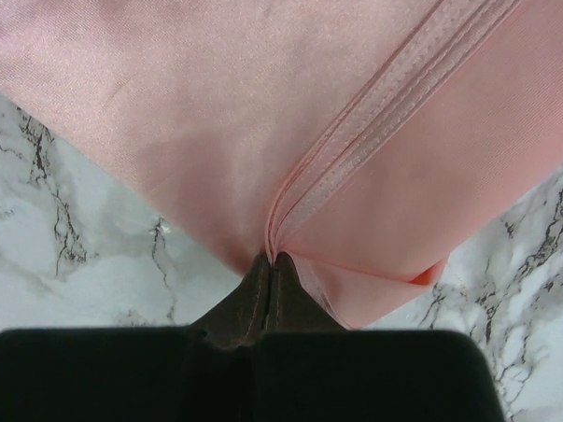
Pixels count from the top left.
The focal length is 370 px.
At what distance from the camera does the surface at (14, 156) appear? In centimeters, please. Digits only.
14.1

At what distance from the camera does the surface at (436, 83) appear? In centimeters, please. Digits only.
12.1

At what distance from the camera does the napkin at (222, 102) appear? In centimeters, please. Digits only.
12.5

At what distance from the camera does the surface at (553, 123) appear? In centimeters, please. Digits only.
12.0

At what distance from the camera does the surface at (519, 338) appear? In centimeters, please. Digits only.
16.6

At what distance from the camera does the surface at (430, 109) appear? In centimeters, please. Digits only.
12.3

